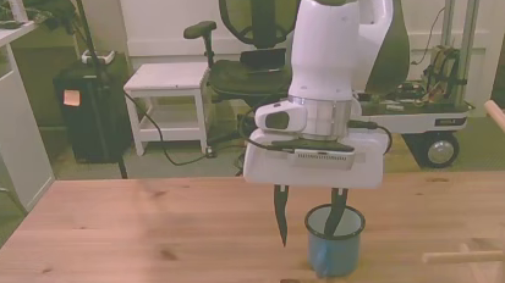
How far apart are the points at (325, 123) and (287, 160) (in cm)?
7.7
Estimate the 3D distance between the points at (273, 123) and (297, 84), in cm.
6.0
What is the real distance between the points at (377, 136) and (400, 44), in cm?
13.1
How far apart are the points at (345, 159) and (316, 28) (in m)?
0.181
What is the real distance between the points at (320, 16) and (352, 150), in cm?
18.4
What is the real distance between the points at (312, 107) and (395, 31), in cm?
18.4
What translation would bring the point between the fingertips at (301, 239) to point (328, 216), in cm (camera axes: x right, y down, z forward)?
3.8, -3.6, -2.3
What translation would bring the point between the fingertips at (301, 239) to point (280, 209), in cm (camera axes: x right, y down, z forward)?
-3.3, -4.7, -3.0
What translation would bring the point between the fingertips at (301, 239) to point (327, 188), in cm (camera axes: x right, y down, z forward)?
3.4, -7.7, -3.9
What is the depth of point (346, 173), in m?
0.682
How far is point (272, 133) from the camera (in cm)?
64.8
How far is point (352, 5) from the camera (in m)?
0.597
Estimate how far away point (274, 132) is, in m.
0.648
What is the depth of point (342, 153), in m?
0.674
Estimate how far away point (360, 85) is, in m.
0.705
